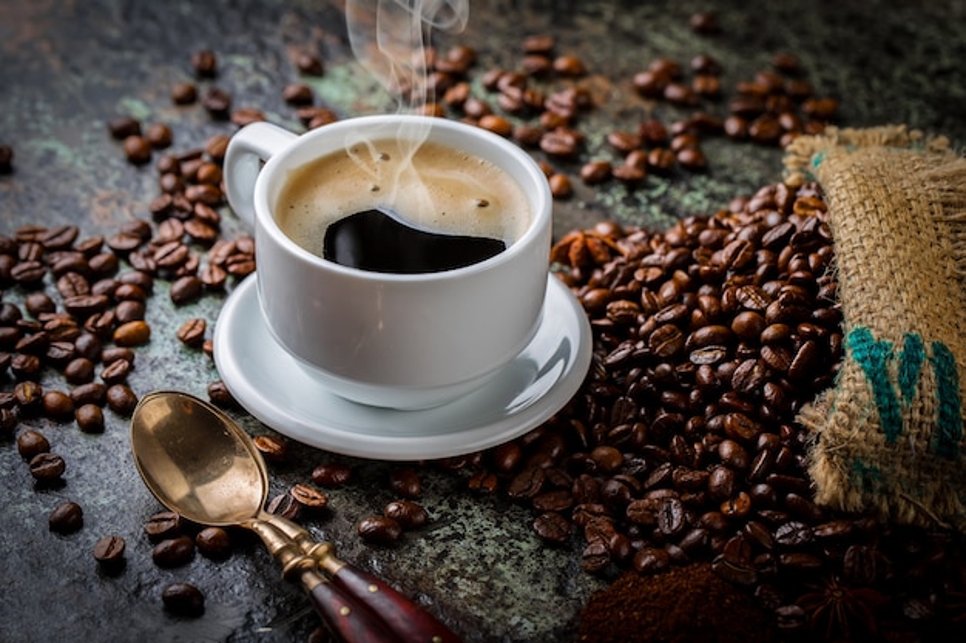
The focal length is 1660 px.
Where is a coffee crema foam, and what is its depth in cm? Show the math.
Pixel: (401, 191)
Opposite edges: (281, 191), (525, 195)
Size in pixels = √((525 - 281)² + (195 - 191)²) = 244 px
Real size ≈ 8.7 cm
Distance from the camera = focal length × real size / size in pixels = 1660 × 8.7 / 244 = 59.2 cm
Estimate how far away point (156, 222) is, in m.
0.706
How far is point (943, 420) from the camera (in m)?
0.553
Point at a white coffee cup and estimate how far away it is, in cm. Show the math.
Pixel: (389, 307)
Opposite edges: (226, 184), (522, 347)
Size in pixels = √((522 - 226)² + (347 - 184)²) = 338 px
Real size ≈ 11.2 cm
Distance from the camera = focal length × real size / size in pixels = 1660 × 11.2 / 338 = 55.0 cm
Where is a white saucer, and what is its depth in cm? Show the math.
Pixel: (391, 426)
Opposite edges: (227, 386), (579, 386)
Size in pixels = 579 - 227 = 352 px
Real size ≈ 12.3 cm
Distance from the camera = focal length × real size / size in pixels = 1660 × 12.3 / 352 = 58.0 cm
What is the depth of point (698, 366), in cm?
60.6
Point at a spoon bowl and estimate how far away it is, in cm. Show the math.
Pixel: (198, 461)
Opposite edges: (138, 406), (258, 515)
Size in pixels = √((258 - 138)² + (515 - 406)²) = 162 px
Real size ≈ 5.5 cm
Distance from the camera = focal length × real size / size in pixels = 1660 × 5.5 / 162 = 56.4 cm
